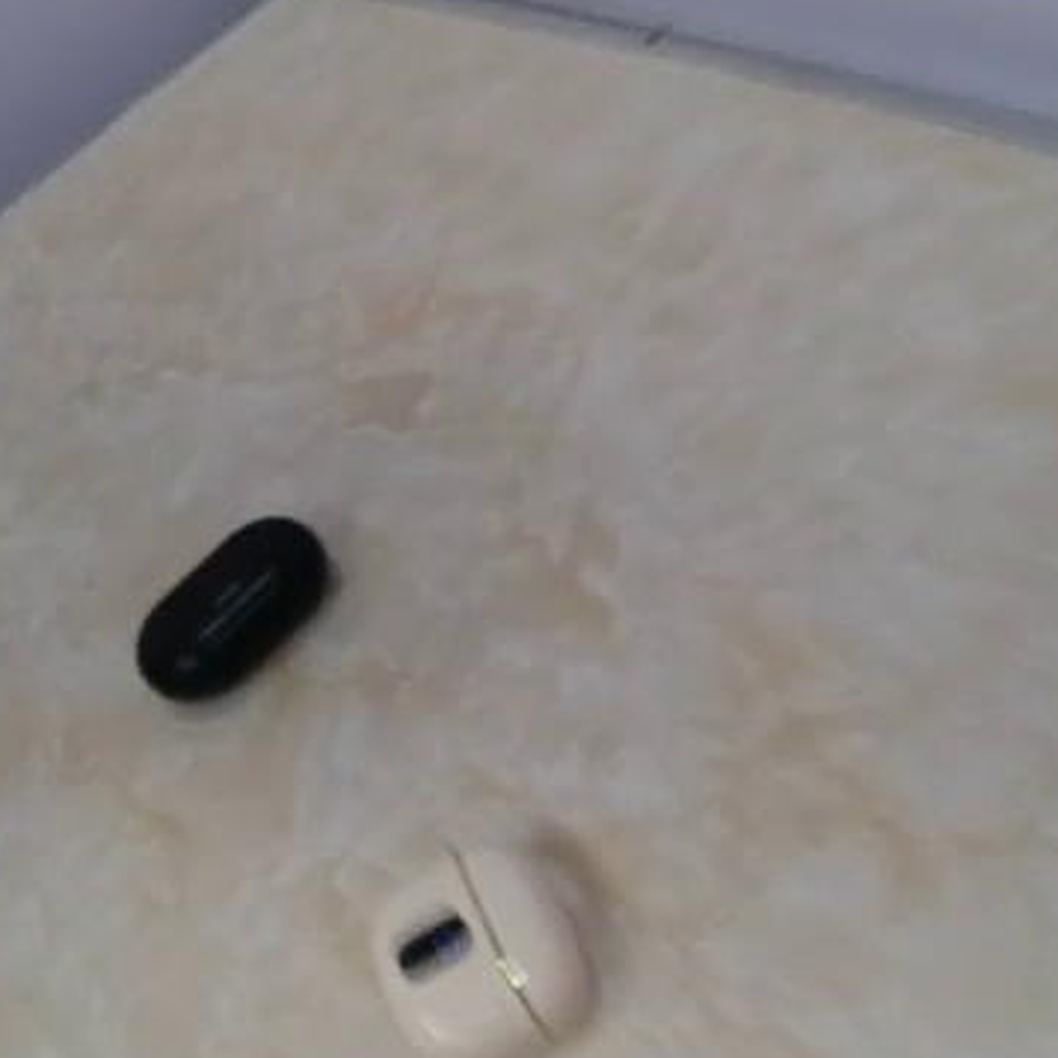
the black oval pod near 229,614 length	66 millimetres
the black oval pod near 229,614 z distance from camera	440 millimetres
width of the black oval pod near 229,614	35 millimetres
